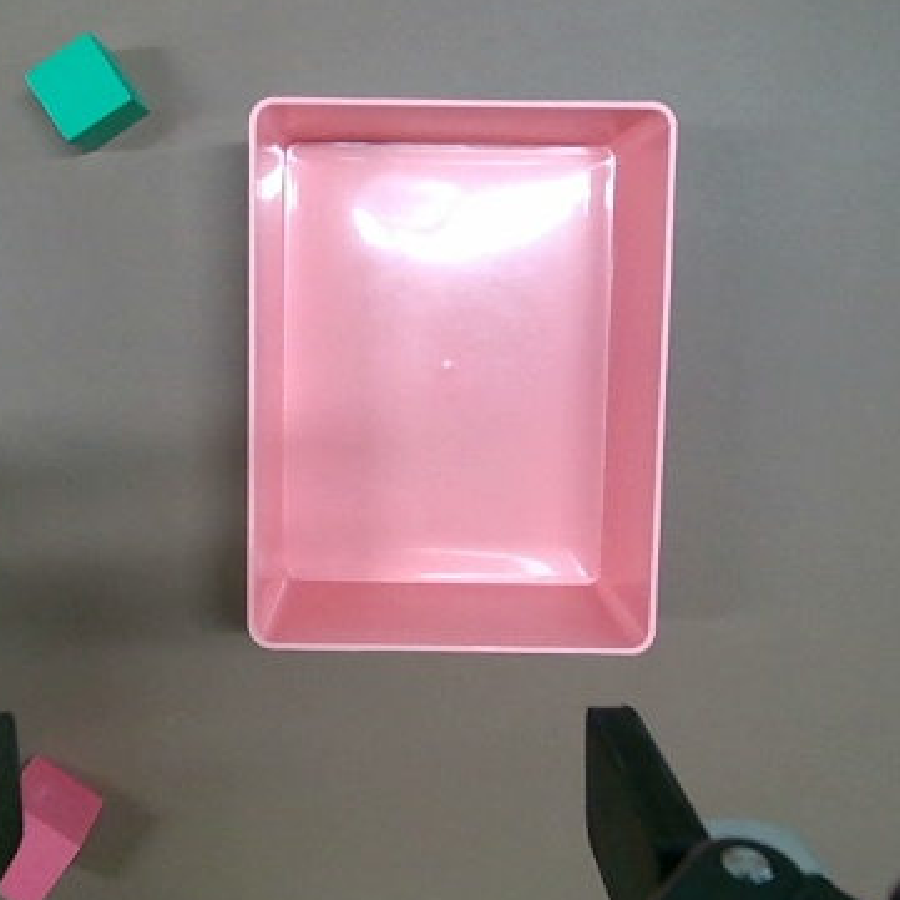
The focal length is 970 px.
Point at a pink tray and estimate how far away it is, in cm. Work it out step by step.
Pixel: (464, 258)
Edge pixels: (455, 648), (462, 102)
Span in pixels = √((462 - 455)² + (648 - 102)²) = 546 px
Physical span ≈ 32.5 cm
Distance = focal length · physical span / span in pixels = 970 · 32.5 / 546 = 57.7 cm
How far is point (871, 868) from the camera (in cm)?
68.2
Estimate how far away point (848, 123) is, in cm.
62.8
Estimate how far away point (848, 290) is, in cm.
63.9
